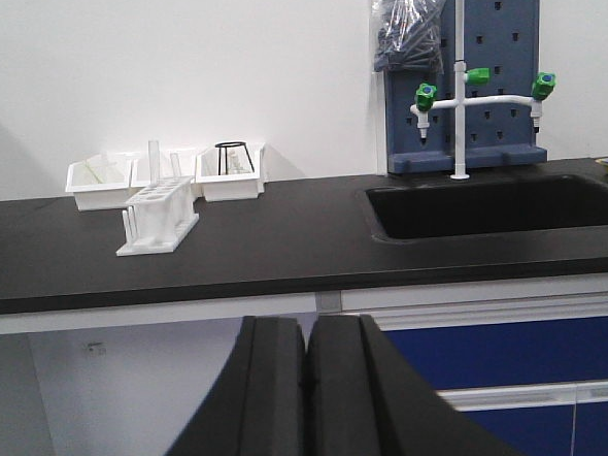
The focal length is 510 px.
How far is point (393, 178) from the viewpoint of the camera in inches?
53.49

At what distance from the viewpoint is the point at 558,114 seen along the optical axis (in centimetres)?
141.1

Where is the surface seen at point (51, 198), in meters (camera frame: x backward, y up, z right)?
(-1.469, 0.084, -0.722)

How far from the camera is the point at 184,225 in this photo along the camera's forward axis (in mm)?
1012

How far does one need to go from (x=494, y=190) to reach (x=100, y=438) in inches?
44.79

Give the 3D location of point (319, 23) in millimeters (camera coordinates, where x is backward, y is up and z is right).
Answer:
(-1348, 543, 43)

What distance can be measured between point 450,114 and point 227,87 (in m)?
0.613

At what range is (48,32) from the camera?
1.360 m

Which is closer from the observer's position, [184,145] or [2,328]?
[2,328]

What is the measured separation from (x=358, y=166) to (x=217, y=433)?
55.35 inches

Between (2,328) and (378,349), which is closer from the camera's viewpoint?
(378,349)

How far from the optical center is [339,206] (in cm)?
111.6

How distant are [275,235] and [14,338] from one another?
0.653 meters

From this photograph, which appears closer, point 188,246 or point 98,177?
point 188,246

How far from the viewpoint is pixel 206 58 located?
4.514 ft

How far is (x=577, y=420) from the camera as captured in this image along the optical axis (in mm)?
815

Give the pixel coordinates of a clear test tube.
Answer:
(153, 161)

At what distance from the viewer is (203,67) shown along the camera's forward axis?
1.383 m
